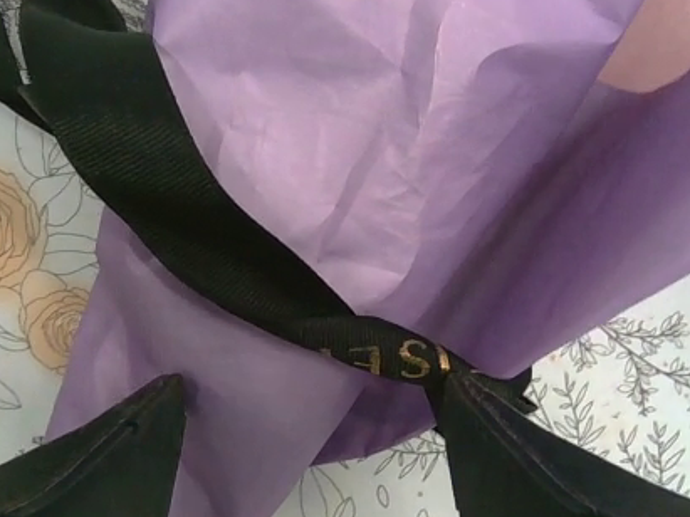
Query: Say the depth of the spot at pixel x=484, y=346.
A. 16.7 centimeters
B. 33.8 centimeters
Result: A. 16.7 centimeters
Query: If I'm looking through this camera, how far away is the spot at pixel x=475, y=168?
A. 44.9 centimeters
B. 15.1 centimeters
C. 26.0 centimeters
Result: B. 15.1 centimeters
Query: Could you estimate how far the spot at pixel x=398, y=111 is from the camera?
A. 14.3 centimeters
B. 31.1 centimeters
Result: A. 14.3 centimeters
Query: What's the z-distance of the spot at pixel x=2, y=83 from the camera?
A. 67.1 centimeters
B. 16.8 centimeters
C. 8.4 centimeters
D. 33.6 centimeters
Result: B. 16.8 centimeters
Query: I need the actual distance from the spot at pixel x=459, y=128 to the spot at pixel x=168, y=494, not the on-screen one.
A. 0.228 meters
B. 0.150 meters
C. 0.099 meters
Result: C. 0.099 meters
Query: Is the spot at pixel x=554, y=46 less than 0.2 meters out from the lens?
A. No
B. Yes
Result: B. Yes
